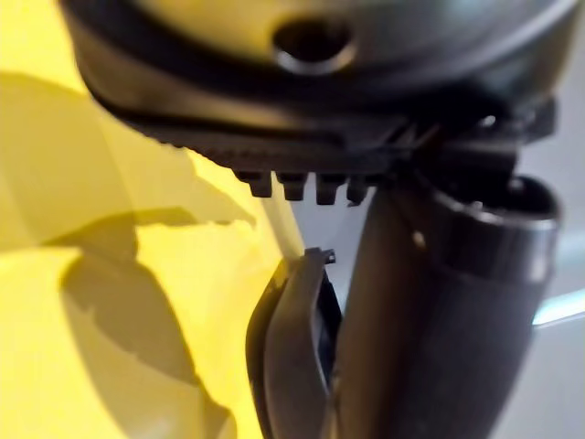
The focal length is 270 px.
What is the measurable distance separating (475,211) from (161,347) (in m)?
0.11

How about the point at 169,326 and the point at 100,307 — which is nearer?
the point at 100,307

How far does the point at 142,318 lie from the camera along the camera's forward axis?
0.313 ft

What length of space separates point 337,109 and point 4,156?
0.09m

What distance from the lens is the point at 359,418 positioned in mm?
64

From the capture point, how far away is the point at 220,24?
41 mm

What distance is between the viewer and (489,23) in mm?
40

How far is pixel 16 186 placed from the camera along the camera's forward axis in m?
0.07

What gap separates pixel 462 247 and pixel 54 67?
139 millimetres

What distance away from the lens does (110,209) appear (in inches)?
3.89

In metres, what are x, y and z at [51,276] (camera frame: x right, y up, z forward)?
(-0.067, -0.011, 0.072)

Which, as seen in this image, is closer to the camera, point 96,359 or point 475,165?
point 475,165

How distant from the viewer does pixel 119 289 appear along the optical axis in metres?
0.09

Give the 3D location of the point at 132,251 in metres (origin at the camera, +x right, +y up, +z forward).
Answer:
(-0.064, -0.007, 0.102)

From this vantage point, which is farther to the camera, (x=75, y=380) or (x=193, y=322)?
(x=193, y=322)

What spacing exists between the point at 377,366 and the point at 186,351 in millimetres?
85

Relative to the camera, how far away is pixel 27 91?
8.2 cm

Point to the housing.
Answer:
[292, 358]
